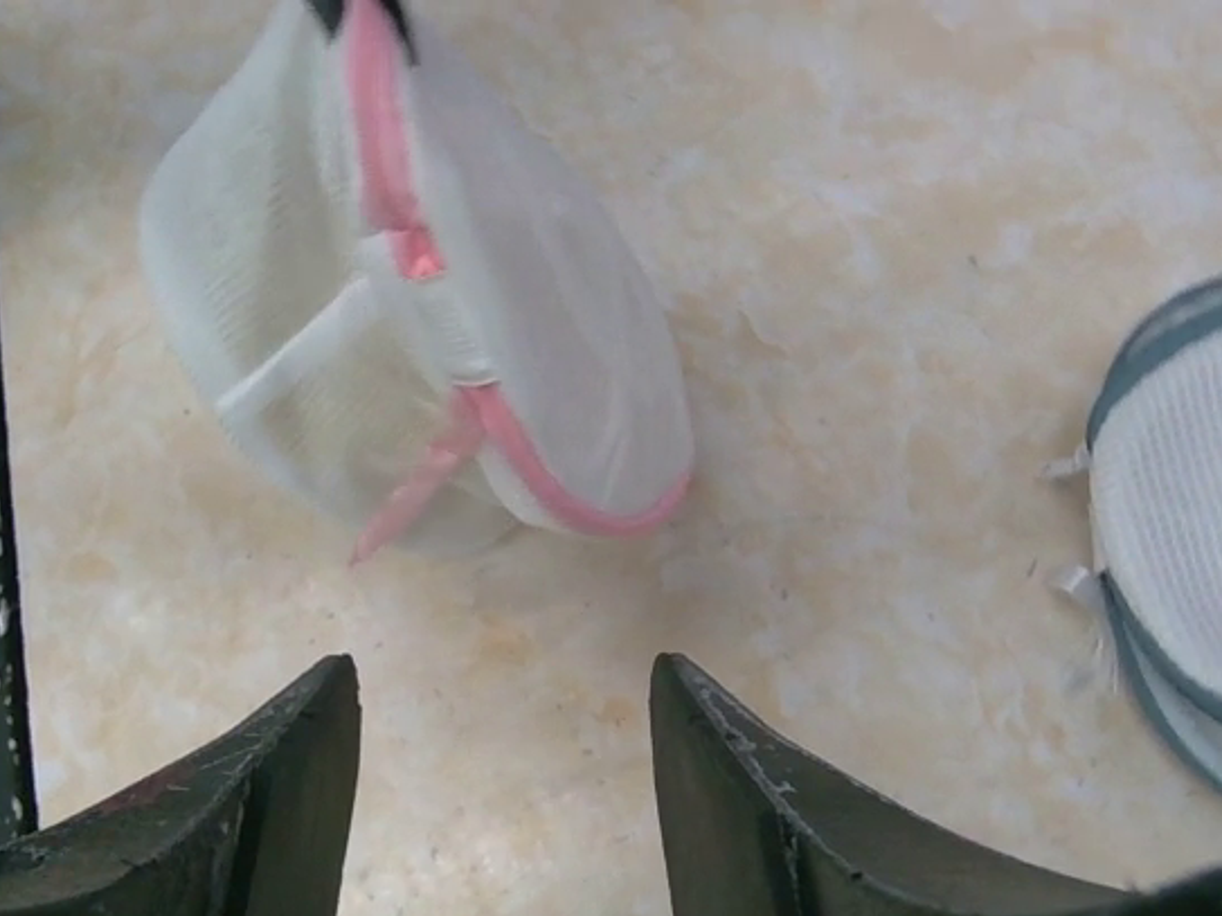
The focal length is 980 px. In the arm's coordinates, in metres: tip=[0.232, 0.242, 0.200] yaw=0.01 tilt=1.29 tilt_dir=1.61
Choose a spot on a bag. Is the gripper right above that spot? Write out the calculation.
Bag: at (412, 316)
Spot straight below the gripper: (565, 842)
Error right in the image ~ -0.021 m
Error up in the image ~ 0.080 m
Image right, in the arm's axes = (cos(yaw), sin(yaw)) = (cos(0.01), sin(0.01)) = (1.000, 0.010)
Image up, in the arm's axes = (-sin(yaw), cos(yaw)) = (-0.010, 1.000)
Move = error right * image right + error up * image up = -0.021 * (1.000, 0.010) + 0.080 * (-0.010, 1.000) = (-0.022, 0.080) m
Goal = tip + move = (0.232, 0.242) + (-0.022, 0.080) = (0.210, 0.322) m
Distance to move = sqrt((-0.022)**2 + 0.080**2) = 0.083 m
Lined up (within 0.02 m)? 0.083 >= 0.02, so no
